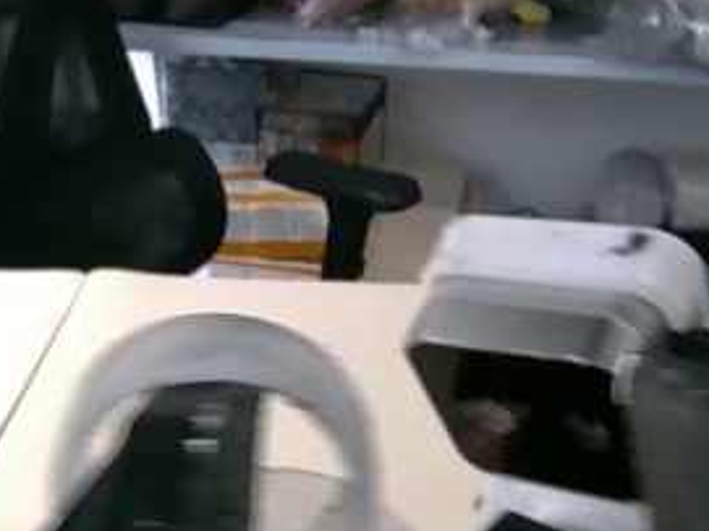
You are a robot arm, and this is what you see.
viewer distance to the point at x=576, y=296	17.0 centimetres
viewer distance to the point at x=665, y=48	152.1 centimetres
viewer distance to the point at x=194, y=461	8.2 centimetres
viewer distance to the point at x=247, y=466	8.3 centimetres
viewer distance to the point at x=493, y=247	18.3 centimetres
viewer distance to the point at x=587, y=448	17.5 centimetres
